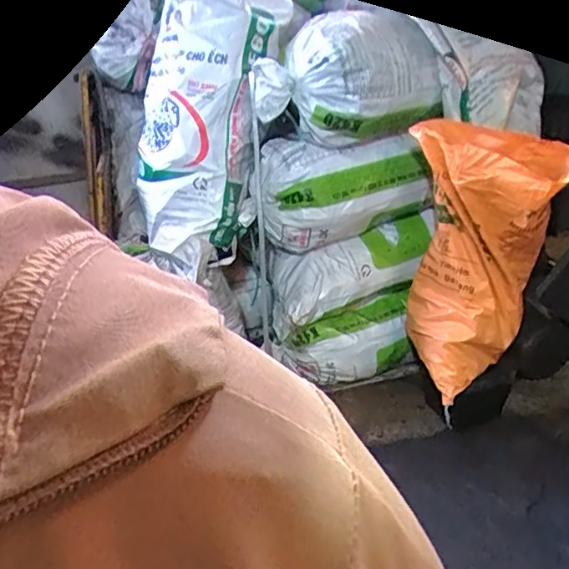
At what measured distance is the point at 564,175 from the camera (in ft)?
5.052

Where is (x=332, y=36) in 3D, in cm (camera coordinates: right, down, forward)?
(14.3, -73.1, 167.3)

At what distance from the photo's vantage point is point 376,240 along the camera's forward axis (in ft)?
6.424

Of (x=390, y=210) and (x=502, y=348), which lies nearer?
(x=502, y=348)

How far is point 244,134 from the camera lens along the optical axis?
1774mm

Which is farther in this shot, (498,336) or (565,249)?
(565,249)

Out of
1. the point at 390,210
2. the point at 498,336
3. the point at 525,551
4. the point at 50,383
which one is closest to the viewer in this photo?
the point at 50,383

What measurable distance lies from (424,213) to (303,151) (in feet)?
1.416

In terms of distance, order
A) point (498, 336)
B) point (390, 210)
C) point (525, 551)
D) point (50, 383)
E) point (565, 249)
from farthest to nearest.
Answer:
point (565, 249) > point (390, 210) > point (498, 336) > point (525, 551) > point (50, 383)

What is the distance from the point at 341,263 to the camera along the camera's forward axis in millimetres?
1892

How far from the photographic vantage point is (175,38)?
1.771 meters

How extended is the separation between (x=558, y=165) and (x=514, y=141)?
0.240m

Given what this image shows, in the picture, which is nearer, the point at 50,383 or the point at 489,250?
the point at 50,383

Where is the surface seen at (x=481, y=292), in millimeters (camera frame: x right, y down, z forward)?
(558, 21, 1597)

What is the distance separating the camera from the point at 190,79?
176.2cm

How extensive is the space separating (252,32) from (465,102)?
29.23 inches

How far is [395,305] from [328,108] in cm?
68.5

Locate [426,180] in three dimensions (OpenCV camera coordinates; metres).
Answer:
(0.432, -0.315, 1.722)

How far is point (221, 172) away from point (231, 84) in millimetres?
304

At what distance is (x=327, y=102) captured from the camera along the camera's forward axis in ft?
5.516

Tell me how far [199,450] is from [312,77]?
167.8cm

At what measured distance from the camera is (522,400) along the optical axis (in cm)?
191.5

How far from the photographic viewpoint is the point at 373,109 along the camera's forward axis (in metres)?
1.717
